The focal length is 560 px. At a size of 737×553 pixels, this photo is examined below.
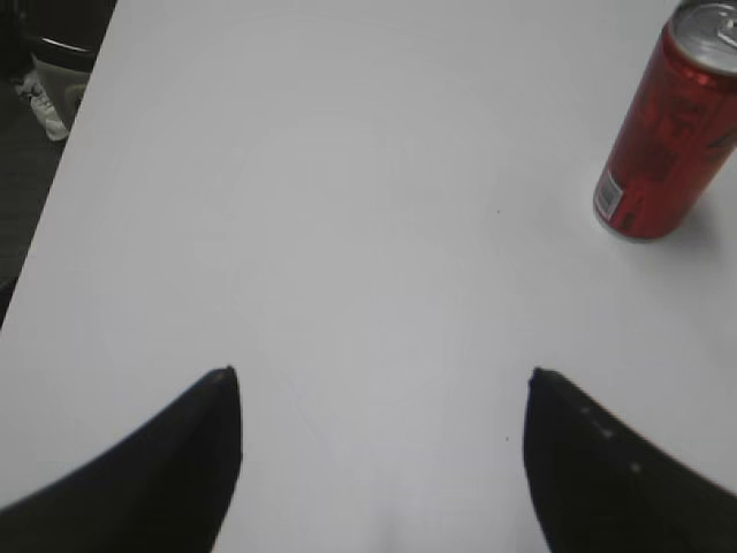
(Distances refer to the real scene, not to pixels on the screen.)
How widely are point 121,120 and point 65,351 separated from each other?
189 mm

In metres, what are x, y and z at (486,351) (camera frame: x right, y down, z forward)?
(0.071, 0.056, 0.339)

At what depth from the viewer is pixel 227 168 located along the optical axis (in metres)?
0.419

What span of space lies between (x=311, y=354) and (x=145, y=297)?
11.9 cm

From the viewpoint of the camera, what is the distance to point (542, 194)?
1.272ft

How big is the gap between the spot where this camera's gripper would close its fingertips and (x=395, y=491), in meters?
0.208

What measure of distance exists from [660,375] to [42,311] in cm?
38.4

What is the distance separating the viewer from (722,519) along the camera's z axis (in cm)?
6.8

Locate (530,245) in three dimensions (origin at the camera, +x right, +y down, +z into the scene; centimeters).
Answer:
(10.5, -0.8, 37.0)

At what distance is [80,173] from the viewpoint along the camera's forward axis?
1.403 feet

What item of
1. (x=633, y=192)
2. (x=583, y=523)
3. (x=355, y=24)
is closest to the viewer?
(x=583, y=523)

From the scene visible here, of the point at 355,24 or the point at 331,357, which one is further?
the point at 355,24

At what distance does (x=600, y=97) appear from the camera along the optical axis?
0.423 meters

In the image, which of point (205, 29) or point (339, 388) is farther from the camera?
point (205, 29)

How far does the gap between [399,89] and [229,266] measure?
19.1 cm

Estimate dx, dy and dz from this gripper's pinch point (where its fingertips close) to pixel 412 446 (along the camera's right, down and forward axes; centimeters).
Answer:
(2.2, 7.0, 19.7)

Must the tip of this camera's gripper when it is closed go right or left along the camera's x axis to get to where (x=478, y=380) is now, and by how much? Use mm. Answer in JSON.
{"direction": "right", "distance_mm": 61}

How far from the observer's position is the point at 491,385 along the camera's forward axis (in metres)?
0.330

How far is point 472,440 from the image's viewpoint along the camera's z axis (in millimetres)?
316

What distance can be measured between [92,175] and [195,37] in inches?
5.97

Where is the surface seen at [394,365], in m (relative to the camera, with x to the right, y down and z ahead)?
(0.015, 0.065, 0.339)

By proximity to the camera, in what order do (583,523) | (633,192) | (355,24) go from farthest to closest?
(355,24) > (633,192) > (583,523)

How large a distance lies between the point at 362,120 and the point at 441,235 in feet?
0.383

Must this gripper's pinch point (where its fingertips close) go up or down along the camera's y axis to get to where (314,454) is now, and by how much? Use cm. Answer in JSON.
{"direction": "down", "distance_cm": 7.5}

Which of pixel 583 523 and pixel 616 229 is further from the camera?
pixel 616 229

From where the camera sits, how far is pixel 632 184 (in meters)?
0.327

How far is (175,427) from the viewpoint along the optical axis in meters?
0.091
